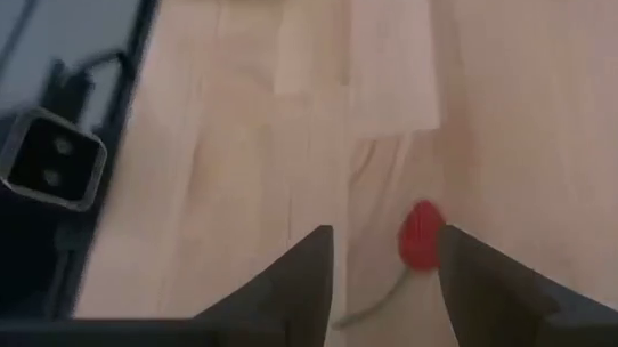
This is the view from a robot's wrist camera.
The approach depth from the fingertips to the chili located at x=421, y=237 is about 41 mm.
For alignment with the chili located at x=421, y=237, the direction of travel is right.
Seen from the hand camera, aiming at the chili located at x=421, y=237 calls for a shift down.
